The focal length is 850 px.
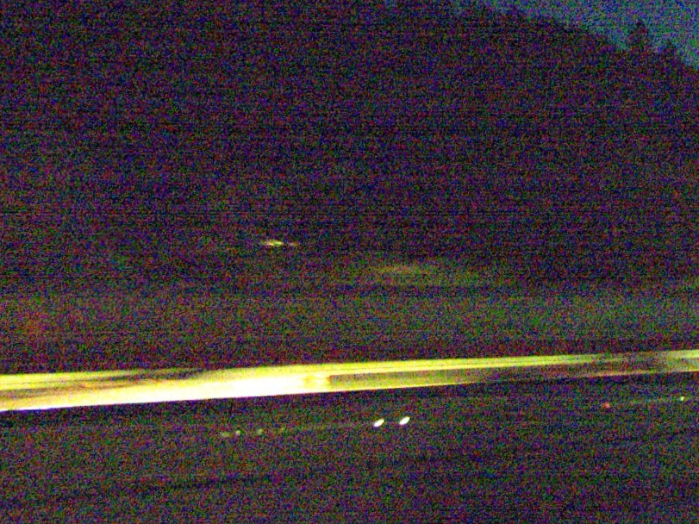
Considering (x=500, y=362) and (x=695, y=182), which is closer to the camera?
(x=500, y=362)

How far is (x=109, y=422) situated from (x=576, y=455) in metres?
1.40

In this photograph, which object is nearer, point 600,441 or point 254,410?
point 254,410

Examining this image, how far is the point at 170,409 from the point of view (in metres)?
2.38

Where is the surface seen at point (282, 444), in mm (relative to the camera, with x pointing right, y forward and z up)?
(-166, 2337, -467)

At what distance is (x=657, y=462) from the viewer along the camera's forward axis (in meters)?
2.80

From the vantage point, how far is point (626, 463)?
277cm

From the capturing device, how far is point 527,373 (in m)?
2.82

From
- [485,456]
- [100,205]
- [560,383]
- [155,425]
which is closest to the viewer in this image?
[155,425]

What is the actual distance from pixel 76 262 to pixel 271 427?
79.7 meters

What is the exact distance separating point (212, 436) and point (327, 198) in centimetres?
8012

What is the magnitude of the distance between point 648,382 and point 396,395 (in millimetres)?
906

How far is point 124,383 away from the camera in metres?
2.40

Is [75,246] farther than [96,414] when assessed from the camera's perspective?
Yes

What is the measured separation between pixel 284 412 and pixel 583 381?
1.03m

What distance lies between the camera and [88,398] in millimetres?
2413

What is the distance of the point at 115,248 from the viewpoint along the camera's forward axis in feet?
258

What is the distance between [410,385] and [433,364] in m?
0.16

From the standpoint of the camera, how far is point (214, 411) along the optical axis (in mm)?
2357

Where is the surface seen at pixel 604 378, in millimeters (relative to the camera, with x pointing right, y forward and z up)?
(882, 2835, -392)

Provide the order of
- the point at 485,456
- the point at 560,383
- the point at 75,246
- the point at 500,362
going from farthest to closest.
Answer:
the point at 75,246 > the point at 500,362 > the point at 560,383 > the point at 485,456

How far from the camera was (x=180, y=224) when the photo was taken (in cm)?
7912

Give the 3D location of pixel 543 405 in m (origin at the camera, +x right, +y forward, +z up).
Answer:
(0.62, 2.65, -0.44)
